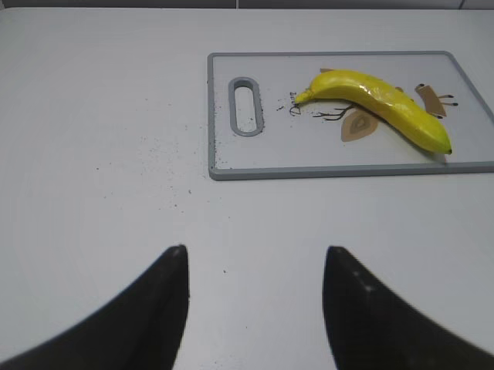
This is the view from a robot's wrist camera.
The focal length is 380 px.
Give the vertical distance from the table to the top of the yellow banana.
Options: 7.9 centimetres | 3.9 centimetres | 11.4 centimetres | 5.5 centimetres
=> 3.9 centimetres
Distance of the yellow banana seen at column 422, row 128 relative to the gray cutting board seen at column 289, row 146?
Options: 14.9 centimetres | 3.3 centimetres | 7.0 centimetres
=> 14.9 centimetres
